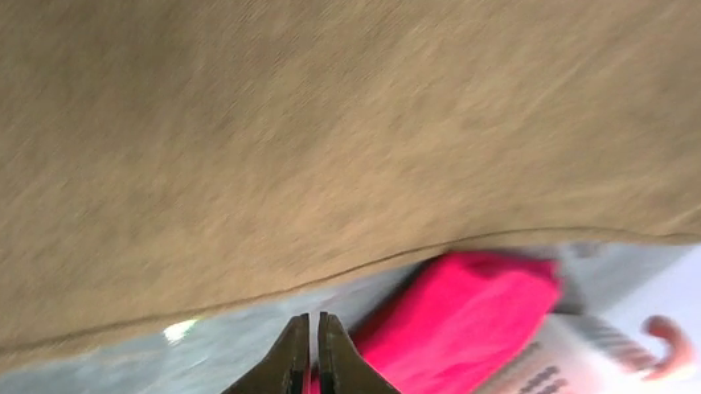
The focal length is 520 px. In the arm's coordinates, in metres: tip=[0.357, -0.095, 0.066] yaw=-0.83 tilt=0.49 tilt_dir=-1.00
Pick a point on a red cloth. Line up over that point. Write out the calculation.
Red cloth: at (471, 312)
Where the gripper would land: (236, 193)
Error right in the picture ≈ 0.123 m
Error up in the picture ≈ -0.150 m
Picture right, in the arm's axes = (cos(yaw), sin(yaw)) = (cos(-0.83), sin(-0.83)) = (0.675, -0.738)
Picture up, in the arm's axes = (-sin(yaw), cos(yaw)) = (0.738, 0.675)
Move = error right × picture right + error up × picture up = 0.123 × (0.675, -0.738) + (-0.150) × (0.738, 0.675) = (-0.028, -0.192) m
Goal = tip + move = (0.357, -0.095) + (-0.028, -0.192) = (0.329, -0.287) m
Length of the move = √((-0.028)² + (-0.192)²) = 0.194 m
Lined up already (within 0.02 m)? 0.194 ≥ 0.02, so no
